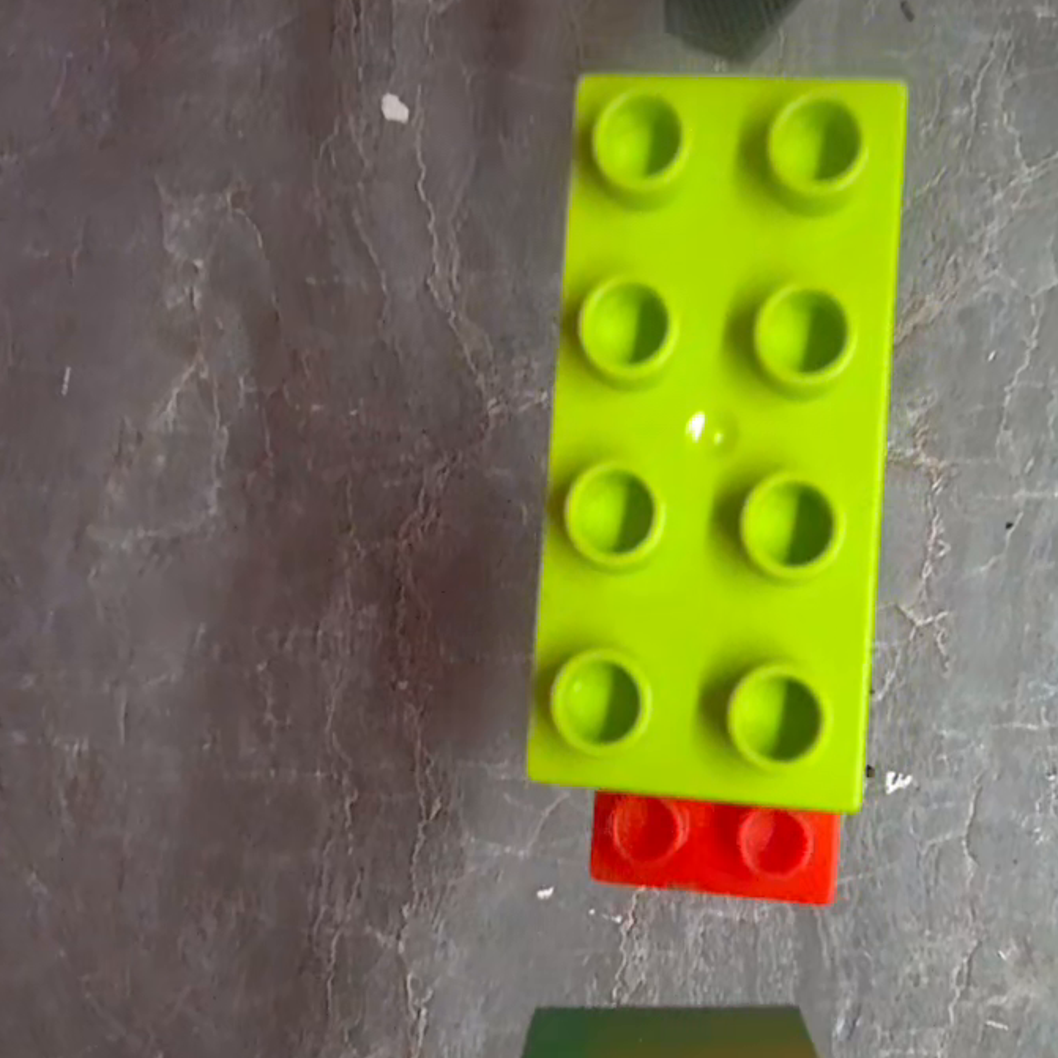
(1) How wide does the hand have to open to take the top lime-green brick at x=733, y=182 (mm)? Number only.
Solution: 31
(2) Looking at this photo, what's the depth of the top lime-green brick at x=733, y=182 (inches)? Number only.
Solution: 3.9
